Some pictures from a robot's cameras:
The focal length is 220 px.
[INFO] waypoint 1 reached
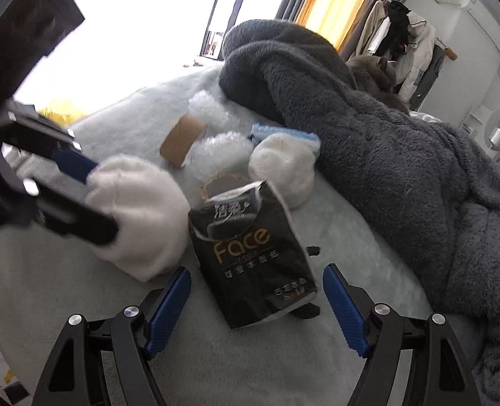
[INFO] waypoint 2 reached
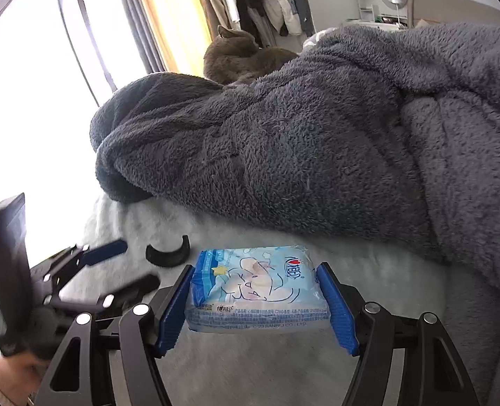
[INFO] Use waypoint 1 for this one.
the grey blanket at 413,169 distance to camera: 7.6 inches
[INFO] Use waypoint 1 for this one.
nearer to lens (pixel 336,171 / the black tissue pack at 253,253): the black tissue pack at 253,253
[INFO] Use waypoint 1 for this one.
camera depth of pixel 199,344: 3.7 inches
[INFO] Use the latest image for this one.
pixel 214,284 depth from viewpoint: 4.0 inches
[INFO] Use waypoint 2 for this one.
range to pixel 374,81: 7.1 inches
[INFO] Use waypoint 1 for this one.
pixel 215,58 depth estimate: 78.1 inches
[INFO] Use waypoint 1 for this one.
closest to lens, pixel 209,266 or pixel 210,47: pixel 209,266
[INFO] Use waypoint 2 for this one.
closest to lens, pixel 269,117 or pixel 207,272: pixel 207,272
